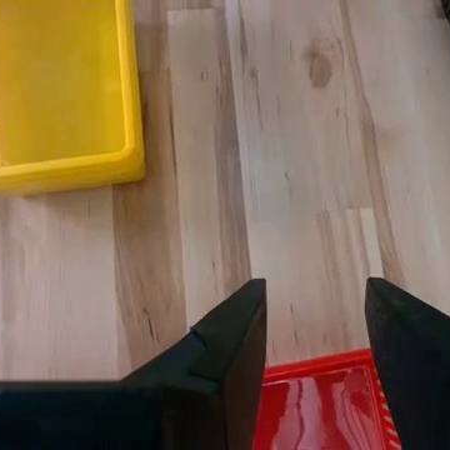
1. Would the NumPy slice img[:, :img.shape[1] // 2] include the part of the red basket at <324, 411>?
No.
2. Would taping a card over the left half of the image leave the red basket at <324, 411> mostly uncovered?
Yes.
